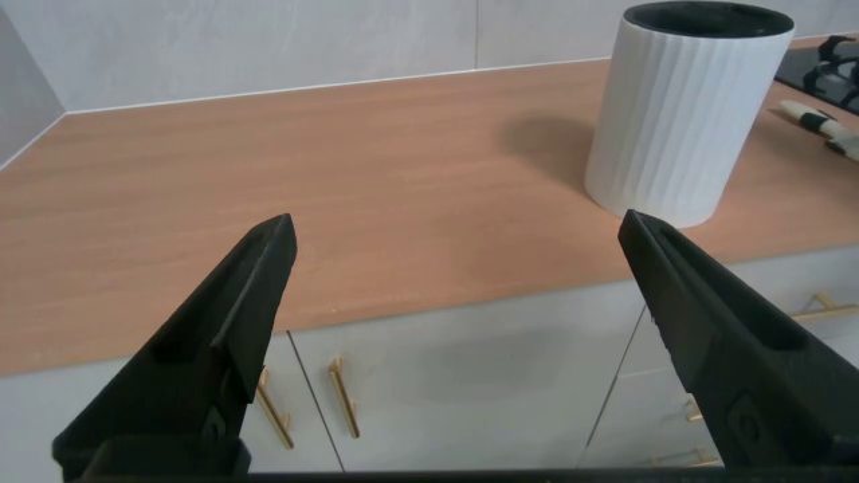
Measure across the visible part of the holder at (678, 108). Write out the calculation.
Physical span ≈ 13.7 cm
Opposite edges: (605, 92), (751, 125)
Span in pixels = √((751 − 605)² + (125 − 92)²) = 150 px
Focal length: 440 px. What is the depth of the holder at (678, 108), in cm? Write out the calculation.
Distance = focal length × physical span ÷ span in pixels = 440 × 13.7 ÷ 150 = 40.2 cm
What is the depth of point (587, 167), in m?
0.534
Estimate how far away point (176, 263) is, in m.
0.451
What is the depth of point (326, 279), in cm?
42.5
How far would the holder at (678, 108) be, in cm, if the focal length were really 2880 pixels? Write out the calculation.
Distance = focal length × physical span ÷ span in pixels = 2880 × 13.7 ÷ 150 = 263.0 cm
